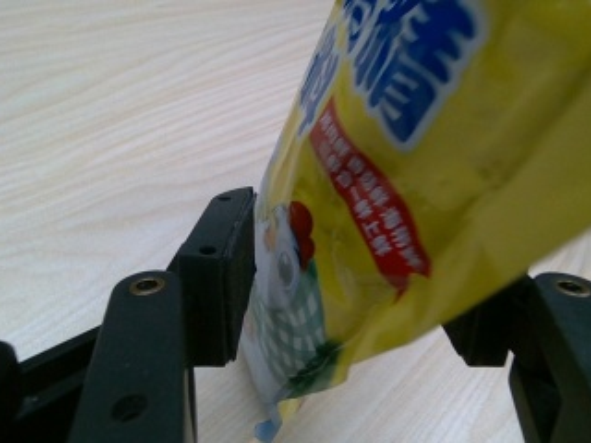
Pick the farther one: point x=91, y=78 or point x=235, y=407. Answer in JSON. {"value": "point x=91, y=78"}
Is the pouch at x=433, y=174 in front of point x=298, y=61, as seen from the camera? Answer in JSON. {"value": true}
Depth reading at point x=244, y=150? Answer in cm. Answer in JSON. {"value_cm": 25.0}
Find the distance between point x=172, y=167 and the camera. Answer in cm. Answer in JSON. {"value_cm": 22.9}
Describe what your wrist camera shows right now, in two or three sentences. A shiny yellow plastic package with large blue lettering and a red strip of white Chinese text is between the two black gripper fingers. Its lower part has a green and white checked pattern and some red round shapes. Behind it is a pale surface with a light wood grain.
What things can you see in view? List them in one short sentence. I can see a yellow plastic package, my black gripper fingers and a pale wood-grain surface.
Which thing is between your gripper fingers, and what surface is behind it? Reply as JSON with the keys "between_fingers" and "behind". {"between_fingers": "yellow plastic package", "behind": "pale wood-grain surface"}
